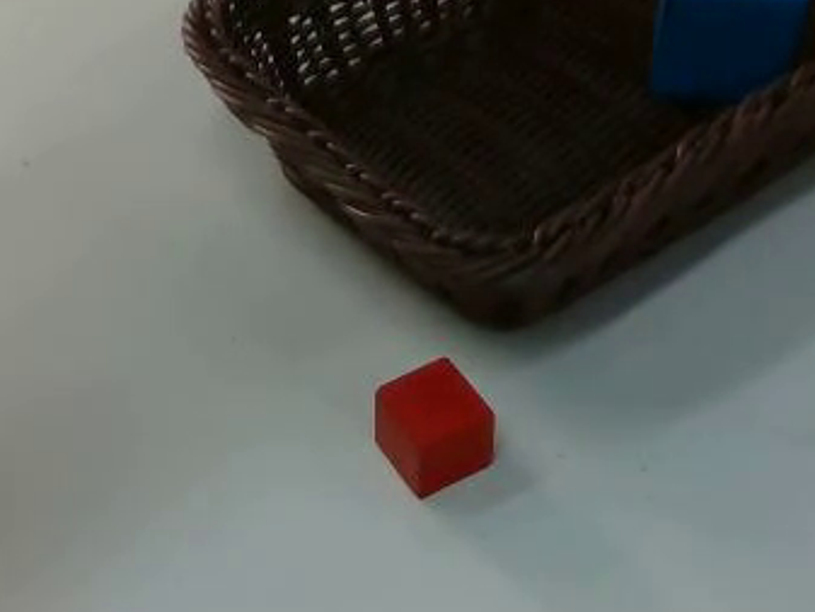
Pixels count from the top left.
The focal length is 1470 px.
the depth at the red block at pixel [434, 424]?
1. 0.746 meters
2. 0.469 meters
2. 0.469 meters
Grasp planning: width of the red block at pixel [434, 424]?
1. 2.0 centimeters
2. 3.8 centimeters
2. 3.8 centimeters
